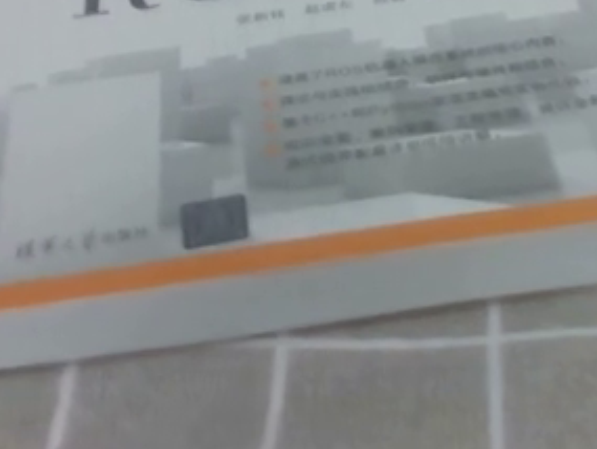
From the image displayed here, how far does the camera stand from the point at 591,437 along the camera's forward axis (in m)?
0.258

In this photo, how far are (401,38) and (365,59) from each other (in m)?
0.012

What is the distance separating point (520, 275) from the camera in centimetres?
28.2

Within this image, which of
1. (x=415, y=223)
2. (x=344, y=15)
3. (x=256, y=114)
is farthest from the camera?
(x=344, y=15)

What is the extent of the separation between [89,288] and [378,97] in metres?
0.085

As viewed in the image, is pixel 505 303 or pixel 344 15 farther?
pixel 344 15

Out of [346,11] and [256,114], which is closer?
[256,114]

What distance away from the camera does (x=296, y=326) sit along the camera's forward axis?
0.288 meters

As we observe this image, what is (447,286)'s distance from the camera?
283 millimetres

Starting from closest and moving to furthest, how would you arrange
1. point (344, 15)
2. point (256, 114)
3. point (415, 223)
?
1. point (415, 223)
2. point (256, 114)
3. point (344, 15)

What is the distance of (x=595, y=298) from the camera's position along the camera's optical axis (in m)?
0.283

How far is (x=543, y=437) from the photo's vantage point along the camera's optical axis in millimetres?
260

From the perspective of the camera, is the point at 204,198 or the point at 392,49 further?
the point at 392,49

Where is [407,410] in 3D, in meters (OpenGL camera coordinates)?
(0.023, -0.039, -0.270)

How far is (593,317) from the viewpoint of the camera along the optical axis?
0.917 ft

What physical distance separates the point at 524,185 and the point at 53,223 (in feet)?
0.355

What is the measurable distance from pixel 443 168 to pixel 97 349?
8.8cm

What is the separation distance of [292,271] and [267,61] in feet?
0.238

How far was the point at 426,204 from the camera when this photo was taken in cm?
28.2

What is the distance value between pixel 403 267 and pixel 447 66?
2.48 inches

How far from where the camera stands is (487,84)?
12.09 inches

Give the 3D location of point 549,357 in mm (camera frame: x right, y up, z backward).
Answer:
(54, -29, -274)

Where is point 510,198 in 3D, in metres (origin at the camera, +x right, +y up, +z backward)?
(0.047, 0.006, -0.279)
